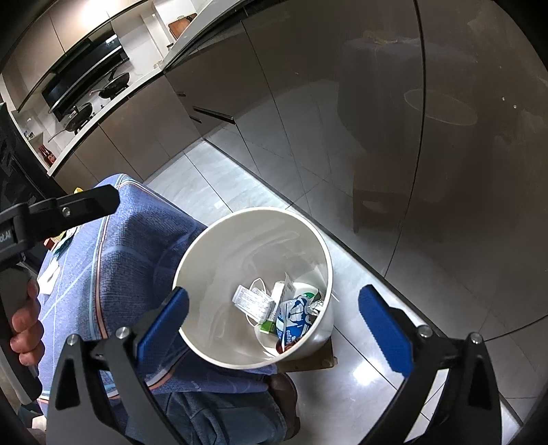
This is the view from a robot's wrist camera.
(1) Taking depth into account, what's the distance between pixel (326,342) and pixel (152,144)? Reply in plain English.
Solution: It's about 176.7 centimetres.
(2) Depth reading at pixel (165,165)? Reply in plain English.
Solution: Pixel (165,165) sits about 158.5 centimetres away.
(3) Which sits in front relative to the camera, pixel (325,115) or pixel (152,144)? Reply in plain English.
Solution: Pixel (325,115) is closest.
